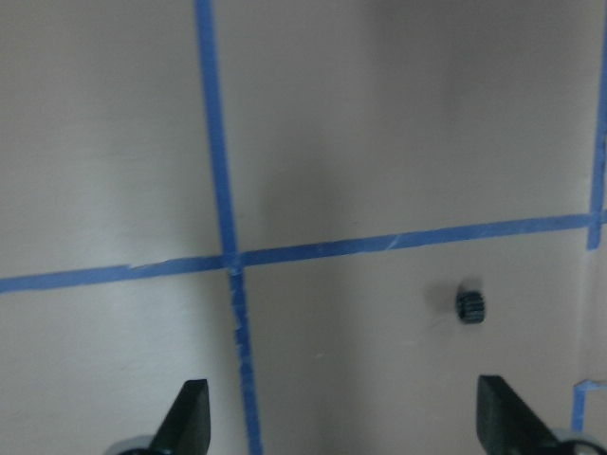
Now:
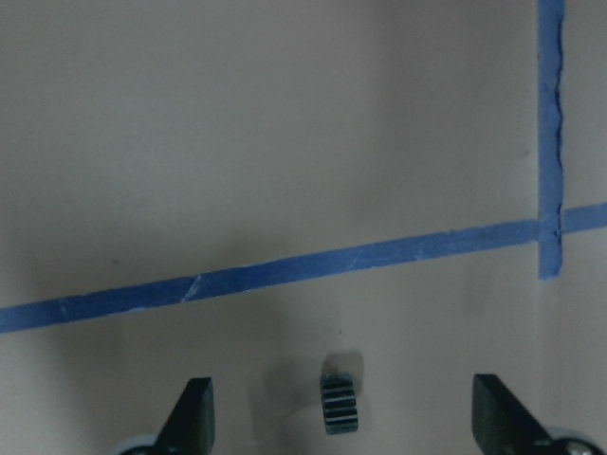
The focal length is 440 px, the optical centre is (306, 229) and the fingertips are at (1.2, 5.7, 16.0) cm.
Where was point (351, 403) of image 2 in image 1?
[481, 304]
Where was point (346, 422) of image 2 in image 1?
[477, 315]
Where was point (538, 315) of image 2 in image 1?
[585, 271]
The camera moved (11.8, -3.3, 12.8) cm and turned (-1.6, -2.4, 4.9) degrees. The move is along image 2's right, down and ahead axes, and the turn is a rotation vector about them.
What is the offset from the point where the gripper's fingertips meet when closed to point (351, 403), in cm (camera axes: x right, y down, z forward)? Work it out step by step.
Match in image 1: (481, 304)
Lens distortion: small
Corrected for the turn = (481, 304) rotated by (1.6, 2.4, -4.9) degrees = (507, 276)
Parallax in x = 507 - 351 = 156 px
Pixels from centre = 507 - 306 = 201 px
Depth = (focal length * move right - pixels from centre * move ahead) / parallax = (440 * 11.8 - 201 * 12.8) / 156 = (5192 - 2572.8) / 156 = 2619.2 / 156 = 16.8 cm
Right of the camera = (x - centre x) * depth / focal length = (351 - 306) * 16.8 / 440 = 1.7 cm
Down from the camera = (y - centre y) * depth / focal length = (403 - 229) * 16.8 / 440 = 6.6 cm
Offset = (right, down, depth) - fingertips = (1.7, 6.6, 16.8) - (1.2, 5.7, 16.0) = (0.5, 0.9, 0.8) cm
Would the fingertips close on that exact spot? maybe
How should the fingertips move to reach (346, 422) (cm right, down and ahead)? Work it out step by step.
Match in image 1: (477, 315)
Lens distortion: small
Corrected for the turn = (477, 315) rotated by (1.6, 2.4, -4.9) degrees = (504, 288)
Parallax in x = 504 - 346 = 158 px
Pixels from centre = 504 - 306 = 198 px
Depth = (focal length * move right - pixels from centre * move ahead) / parallax = (440 * 11.8 - 198 * 12.8) / 158 = (5192 - 2534.4) / 158 = 2657.6 / 158 = 16.8 cm
Right of the camera = (x - centre x) * depth / focal length = (346 - 306) * 16.8 / 440 = 1.5 cm
Down from the camera = (y - centre y) * depth / focal length = (422 - 229) * 16.8 / 440 = 7.4 cm
Offset = (right, down, depth) - fingertips = (1.5, 7.4, 16.8) - (1.2, 5.7, 16.0) = (0.3, 1.7, 0.8) cm
Would the fingertips close on that exact spot? maybe
